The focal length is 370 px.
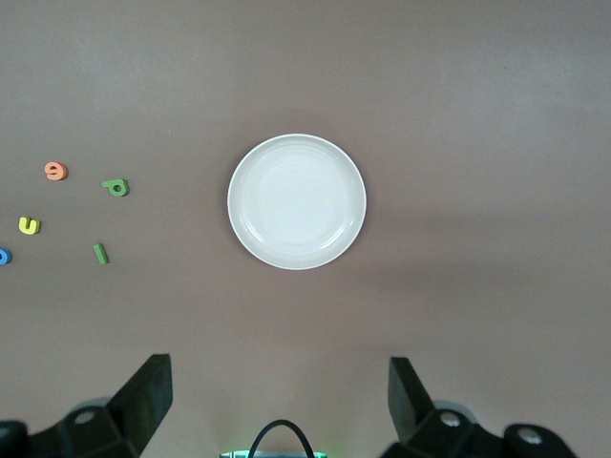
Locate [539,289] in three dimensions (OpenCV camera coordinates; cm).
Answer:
(38.5, 9.8, 60.8)

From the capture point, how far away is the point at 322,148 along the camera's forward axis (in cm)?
52.3

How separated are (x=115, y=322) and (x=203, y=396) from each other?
0.20 metres

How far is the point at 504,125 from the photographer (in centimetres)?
53.8

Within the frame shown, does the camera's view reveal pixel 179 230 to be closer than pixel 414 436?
No

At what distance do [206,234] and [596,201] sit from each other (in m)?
0.61

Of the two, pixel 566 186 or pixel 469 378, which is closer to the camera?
pixel 566 186

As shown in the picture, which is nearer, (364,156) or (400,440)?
(400,440)

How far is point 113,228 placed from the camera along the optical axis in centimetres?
55.5

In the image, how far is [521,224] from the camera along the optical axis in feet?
1.90

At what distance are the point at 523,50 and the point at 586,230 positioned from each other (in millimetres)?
299

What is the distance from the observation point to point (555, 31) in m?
0.51

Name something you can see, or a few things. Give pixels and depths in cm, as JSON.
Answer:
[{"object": "beige plate", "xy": [297, 201], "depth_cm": 55.2}]

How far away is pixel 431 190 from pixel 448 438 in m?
0.50

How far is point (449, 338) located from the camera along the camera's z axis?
2.050 ft

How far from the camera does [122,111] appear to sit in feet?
1.68

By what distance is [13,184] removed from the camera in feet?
1.75

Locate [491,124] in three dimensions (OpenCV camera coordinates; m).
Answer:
(0.268, -0.155, 0.537)
